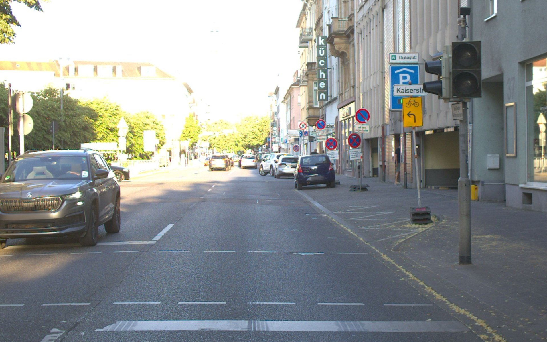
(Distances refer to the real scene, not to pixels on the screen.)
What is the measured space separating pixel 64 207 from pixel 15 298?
18.6 ft

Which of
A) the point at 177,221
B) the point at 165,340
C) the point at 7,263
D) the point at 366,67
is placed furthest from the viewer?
the point at 366,67

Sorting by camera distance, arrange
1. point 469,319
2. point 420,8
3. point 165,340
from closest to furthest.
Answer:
1. point 165,340
2. point 469,319
3. point 420,8

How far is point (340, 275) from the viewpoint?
41.2ft

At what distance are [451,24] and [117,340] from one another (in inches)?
969

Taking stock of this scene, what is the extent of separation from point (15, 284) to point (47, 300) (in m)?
1.40

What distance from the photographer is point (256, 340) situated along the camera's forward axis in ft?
26.7

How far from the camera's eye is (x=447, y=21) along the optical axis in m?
32.4

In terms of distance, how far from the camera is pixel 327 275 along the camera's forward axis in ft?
41.4

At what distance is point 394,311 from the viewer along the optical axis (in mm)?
9765

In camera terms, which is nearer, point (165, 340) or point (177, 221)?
point (165, 340)

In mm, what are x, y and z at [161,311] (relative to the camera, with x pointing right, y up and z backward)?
(-1082, -1353, -9495)

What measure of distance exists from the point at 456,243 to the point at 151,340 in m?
8.91

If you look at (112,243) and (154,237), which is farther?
(154,237)

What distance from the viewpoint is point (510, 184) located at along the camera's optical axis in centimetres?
2630

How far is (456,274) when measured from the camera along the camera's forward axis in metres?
12.4

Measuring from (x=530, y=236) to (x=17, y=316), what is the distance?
9.45m

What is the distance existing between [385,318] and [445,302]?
152 cm

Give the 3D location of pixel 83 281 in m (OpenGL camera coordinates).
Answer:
(-2.30, -1.33, -11.91)

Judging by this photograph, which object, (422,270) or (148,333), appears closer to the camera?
(148,333)

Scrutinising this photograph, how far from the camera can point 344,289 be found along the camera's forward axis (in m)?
11.3

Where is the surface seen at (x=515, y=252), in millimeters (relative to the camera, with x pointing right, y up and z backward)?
(3496, -1172, -14161)

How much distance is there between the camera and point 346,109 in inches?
2698
